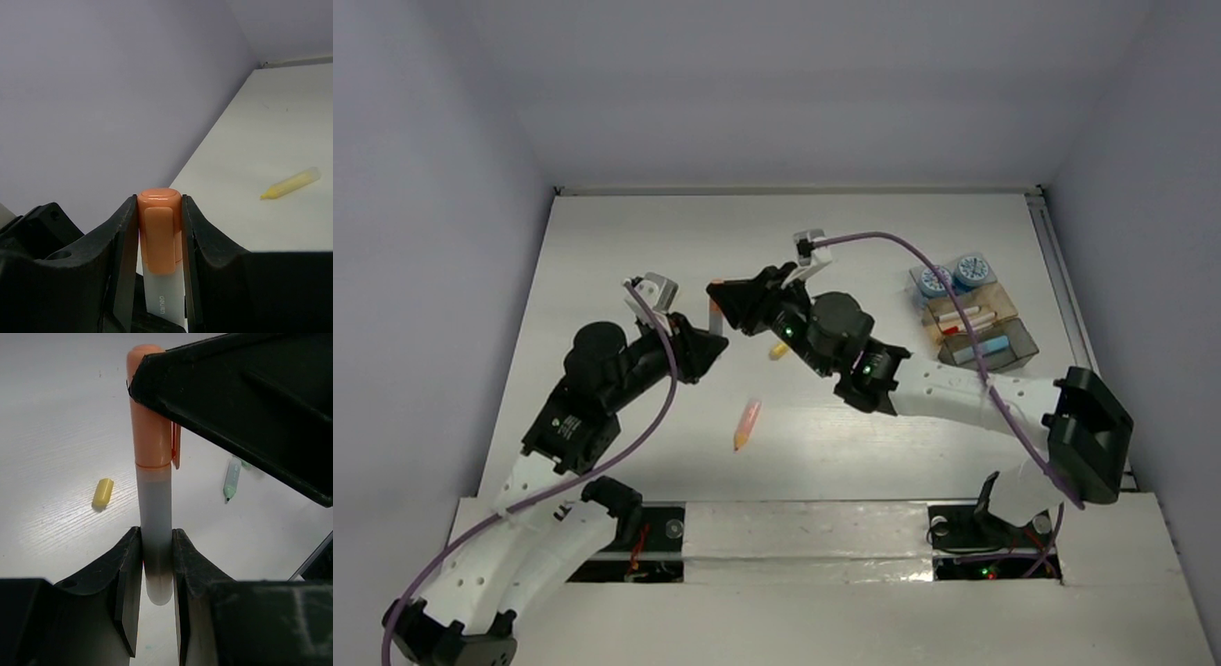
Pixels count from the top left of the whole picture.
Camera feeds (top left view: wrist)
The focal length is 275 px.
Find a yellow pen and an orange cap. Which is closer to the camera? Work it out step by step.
Yellow pen: pixel (290, 184), depth ≈ 45.9 cm
Orange cap: pixel (160, 232), depth ≈ 13.8 cm
Depths: 13.8 < 45.9
Answer: orange cap
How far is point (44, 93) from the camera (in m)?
0.506
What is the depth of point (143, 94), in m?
0.604
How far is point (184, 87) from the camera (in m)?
0.651
